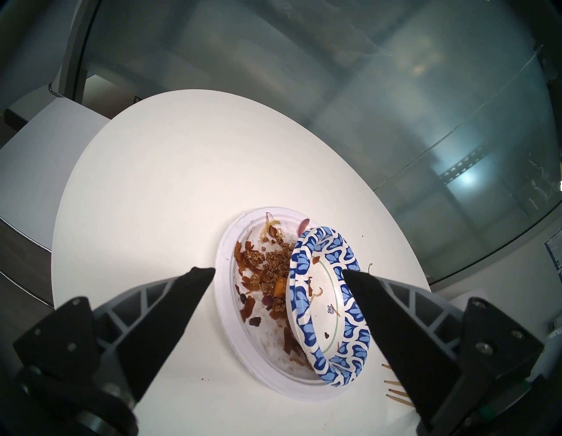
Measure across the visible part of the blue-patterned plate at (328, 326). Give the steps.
Physical size ≈ 16.4 cm
Opposite edges: (314, 228), (338, 386)
Size in pixels = √((338 - 314)² + (386 - 228)²) = 160 px
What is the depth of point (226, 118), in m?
0.44
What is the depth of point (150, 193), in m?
0.24
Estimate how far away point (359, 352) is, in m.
0.25
